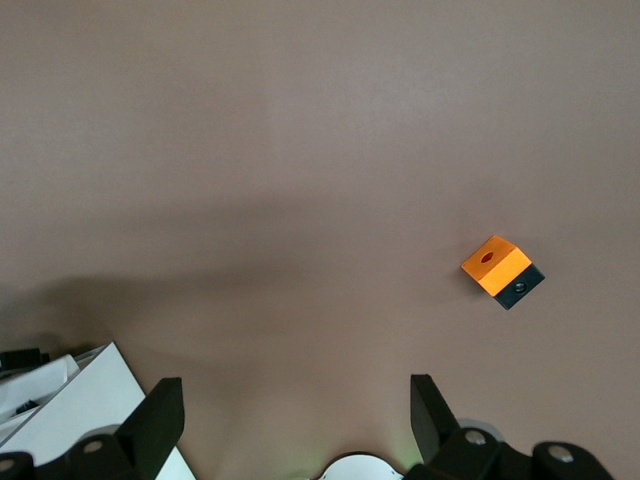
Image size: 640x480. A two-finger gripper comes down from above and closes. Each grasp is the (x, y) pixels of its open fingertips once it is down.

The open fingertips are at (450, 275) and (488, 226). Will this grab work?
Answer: No

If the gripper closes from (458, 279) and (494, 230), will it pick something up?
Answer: No

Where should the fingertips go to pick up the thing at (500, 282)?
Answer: [[484, 297], [522, 249]]

